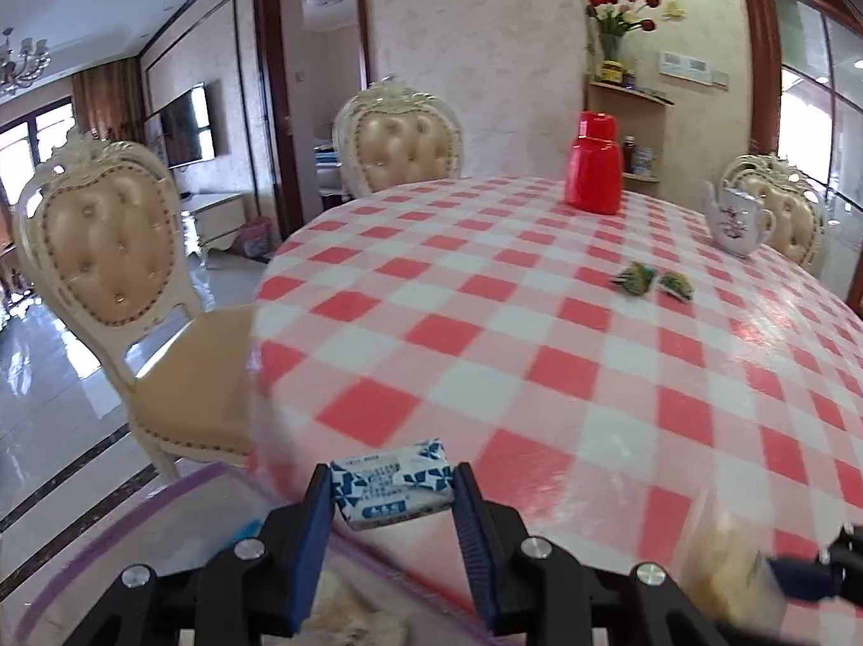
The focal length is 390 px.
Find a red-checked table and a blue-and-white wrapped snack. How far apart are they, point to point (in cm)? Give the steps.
Red-checked table: pixel (555, 342), depth ≈ 33.2 cm
Blue-and-white wrapped snack: pixel (393, 491), depth ≈ 11.5 cm
Gap across the image ≈ 15.9 cm
Depth gap = 33.2 - 11.5 = 21.7 cm
Total distance = sqrt(gap across the image^2 + depth gap^2) = sqrt(15.9^2 + 21.7^2) = 26.9 cm
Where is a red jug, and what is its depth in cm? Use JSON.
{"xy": [594, 162], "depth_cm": 66.2}
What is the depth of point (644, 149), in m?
1.152
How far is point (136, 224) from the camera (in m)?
0.779
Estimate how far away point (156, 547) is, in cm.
23.6
